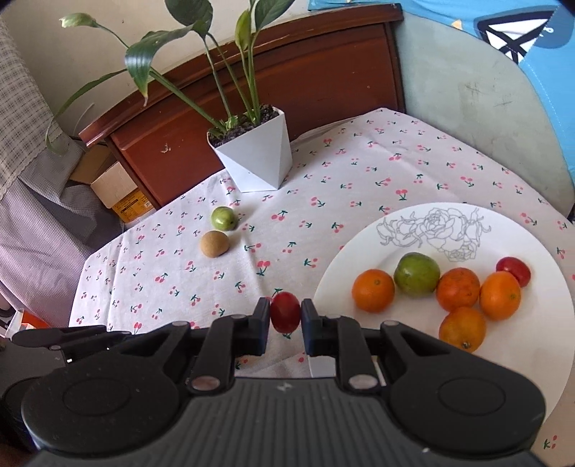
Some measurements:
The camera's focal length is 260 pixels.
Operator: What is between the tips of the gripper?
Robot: a small red fruit
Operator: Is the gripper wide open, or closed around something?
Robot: closed around something
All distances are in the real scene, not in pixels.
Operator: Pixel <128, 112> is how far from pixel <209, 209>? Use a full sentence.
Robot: The distance separating pixel <209, 209> and pixel <128, 112> is roughly 6.7 in.
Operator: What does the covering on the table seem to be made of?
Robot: fabric
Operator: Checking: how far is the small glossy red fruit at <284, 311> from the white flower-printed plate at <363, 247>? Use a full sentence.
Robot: From the small glossy red fruit at <284, 311> to the white flower-printed plate at <363, 247> it is 3.9 in.
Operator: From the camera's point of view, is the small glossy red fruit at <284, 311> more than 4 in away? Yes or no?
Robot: yes
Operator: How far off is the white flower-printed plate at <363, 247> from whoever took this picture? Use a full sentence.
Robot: Along the camera's viewing axis, the white flower-printed plate at <363, 247> is 8.0 in out.
